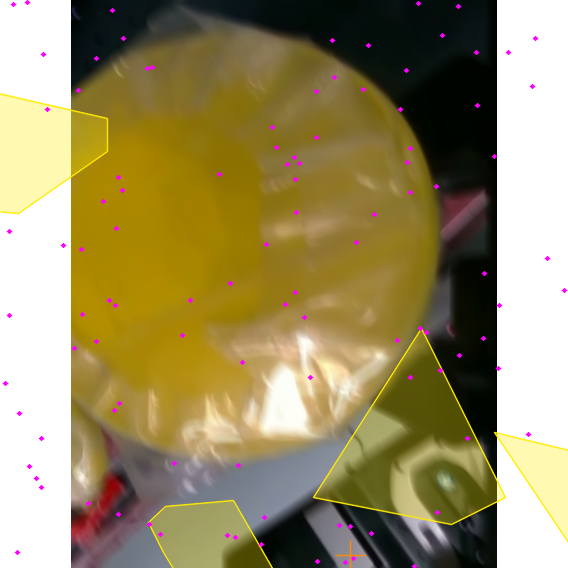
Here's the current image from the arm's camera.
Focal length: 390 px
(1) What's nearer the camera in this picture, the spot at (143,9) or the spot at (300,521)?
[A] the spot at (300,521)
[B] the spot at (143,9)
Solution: B
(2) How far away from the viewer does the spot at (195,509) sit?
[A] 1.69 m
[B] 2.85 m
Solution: A
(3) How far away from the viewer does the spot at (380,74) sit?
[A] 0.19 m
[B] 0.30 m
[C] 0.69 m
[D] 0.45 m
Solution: B
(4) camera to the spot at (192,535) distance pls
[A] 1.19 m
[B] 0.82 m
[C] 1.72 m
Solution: C
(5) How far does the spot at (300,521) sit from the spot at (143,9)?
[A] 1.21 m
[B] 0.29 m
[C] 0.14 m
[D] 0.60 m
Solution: D
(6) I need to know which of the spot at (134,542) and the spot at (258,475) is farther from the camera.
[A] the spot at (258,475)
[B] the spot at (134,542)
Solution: B
